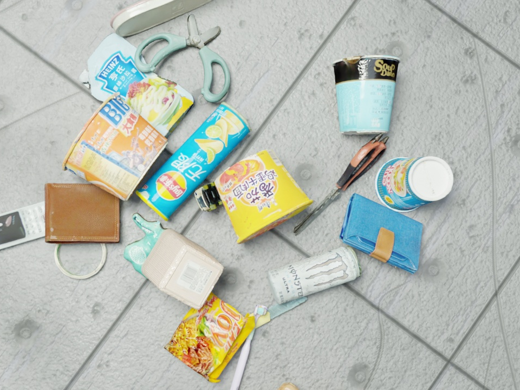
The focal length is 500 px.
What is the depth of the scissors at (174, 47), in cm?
84.7
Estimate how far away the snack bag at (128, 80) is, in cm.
85.0
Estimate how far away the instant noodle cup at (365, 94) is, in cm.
83.0
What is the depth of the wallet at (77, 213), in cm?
82.2
